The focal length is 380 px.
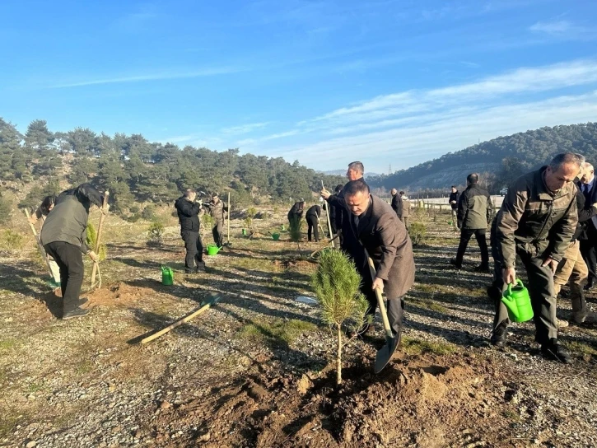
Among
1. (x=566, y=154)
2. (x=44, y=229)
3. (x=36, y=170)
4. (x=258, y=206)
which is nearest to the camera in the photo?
(x=566, y=154)

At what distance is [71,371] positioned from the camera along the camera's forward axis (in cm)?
395

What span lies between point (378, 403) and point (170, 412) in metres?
1.69

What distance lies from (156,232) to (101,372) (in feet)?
37.1

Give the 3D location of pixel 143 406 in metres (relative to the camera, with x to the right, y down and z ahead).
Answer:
(-1.33, 1.57, 3.24)

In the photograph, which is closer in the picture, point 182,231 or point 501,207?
point 501,207

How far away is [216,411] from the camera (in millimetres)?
3010

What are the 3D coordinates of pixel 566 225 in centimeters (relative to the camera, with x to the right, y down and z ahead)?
(254, 1, 354)

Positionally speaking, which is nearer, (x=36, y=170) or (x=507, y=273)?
(x=507, y=273)

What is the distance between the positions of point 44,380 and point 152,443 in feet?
5.96

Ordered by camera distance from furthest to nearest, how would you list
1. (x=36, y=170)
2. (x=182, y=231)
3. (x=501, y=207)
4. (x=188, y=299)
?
1. (x=36, y=170)
2. (x=182, y=231)
3. (x=188, y=299)
4. (x=501, y=207)

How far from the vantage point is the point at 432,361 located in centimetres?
346

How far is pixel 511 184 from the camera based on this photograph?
3519 mm

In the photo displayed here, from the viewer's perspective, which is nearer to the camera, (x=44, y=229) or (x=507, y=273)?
(x=507, y=273)

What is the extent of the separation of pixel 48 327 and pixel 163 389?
2676 mm

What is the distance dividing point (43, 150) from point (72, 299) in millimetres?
59468

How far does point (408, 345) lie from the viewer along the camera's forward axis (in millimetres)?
4069

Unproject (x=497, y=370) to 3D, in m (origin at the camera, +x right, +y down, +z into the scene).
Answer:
(1.80, 1.32, 3.38)

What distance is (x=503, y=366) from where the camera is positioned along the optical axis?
11.4ft

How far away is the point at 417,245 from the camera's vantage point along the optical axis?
1117cm

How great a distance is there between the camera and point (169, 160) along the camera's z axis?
247ft

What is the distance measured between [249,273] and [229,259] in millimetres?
2033

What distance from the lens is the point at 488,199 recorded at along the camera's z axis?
305 inches
